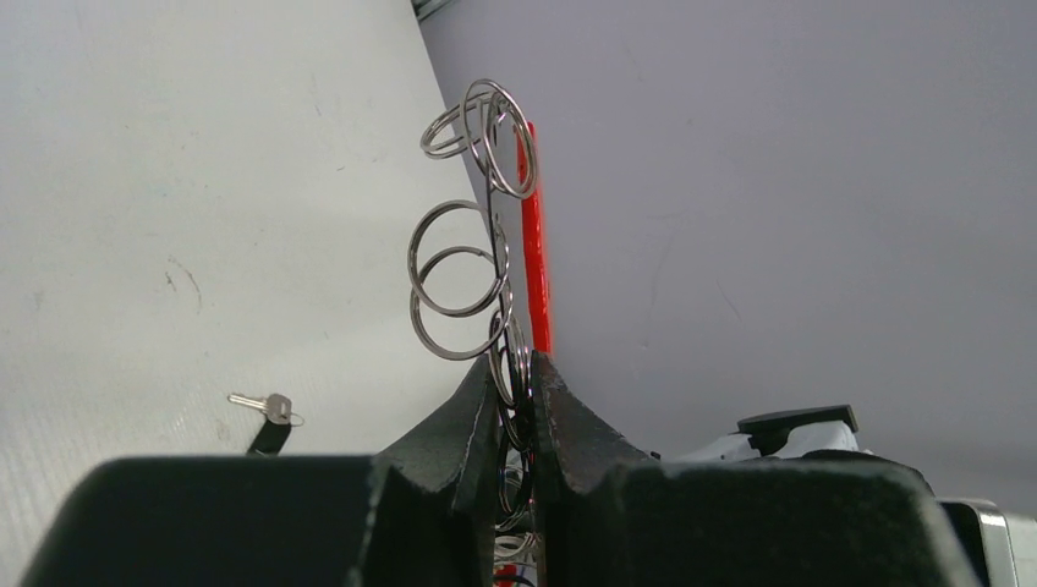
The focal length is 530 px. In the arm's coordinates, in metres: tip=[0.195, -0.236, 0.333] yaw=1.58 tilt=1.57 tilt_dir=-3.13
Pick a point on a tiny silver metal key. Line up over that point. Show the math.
Tiny silver metal key: at (275, 404)
Where the gripper would land: (21, 534)
Error right in the image: about 0.109 m
Error up in the image: about 0.126 m
Image right, in the arm's axes = (cos(yaw), sin(yaw)) = (cos(1.58), sin(1.58)) = (-0.009, 1.000)
Image up, in the arm's axes = (-sin(yaw), cos(yaw)) = (-1.000, -0.009)
Move = error right * image right + error up * image up = 0.109 * (-0.009, 1.000) + 0.126 * (-1.000, -0.009) = (-0.127, 0.108) m
Target = tip + move = (0.195, -0.236) + (-0.127, 0.108) = (0.068, -0.128) m
Distance to move = sqrt((-0.127)^2 + 0.108^2) = 0.167 m
Already lined up (within 0.02 m)? 0.167 >= 0.02, so no
